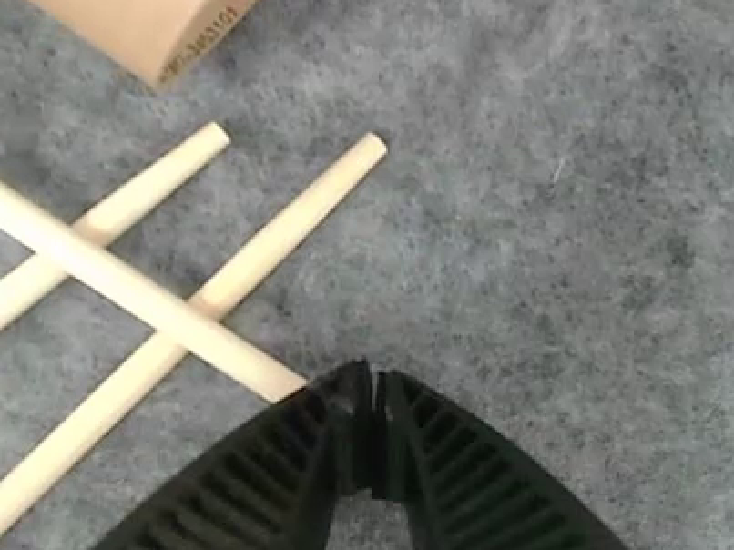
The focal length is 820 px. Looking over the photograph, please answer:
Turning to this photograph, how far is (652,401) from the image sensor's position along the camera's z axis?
0.483 feet

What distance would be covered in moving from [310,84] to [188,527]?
7.7 cm

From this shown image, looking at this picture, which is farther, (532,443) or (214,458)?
(532,443)

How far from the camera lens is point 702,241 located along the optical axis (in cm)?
14.9

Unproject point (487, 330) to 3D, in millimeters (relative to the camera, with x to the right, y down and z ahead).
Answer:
(21, 10, 144)

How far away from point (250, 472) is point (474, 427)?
3.1 centimetres

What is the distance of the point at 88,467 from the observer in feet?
0.44

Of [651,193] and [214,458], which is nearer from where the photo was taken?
[214,458]

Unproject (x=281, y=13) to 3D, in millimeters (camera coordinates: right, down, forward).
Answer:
(-15, -45, 141)

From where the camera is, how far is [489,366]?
14.3 centimetres

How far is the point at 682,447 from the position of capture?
14.8 cm

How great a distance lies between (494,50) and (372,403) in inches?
2.59

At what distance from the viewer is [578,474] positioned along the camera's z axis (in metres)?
0.14

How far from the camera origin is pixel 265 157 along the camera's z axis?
5.49 inches

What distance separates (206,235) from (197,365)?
0.070 ft

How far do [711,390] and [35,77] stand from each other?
0.420 feet

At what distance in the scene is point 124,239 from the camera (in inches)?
5.37

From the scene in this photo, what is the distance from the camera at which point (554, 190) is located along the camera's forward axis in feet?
0.48

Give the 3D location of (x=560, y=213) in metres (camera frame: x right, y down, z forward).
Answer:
(0.035, -0.011, 0.146)
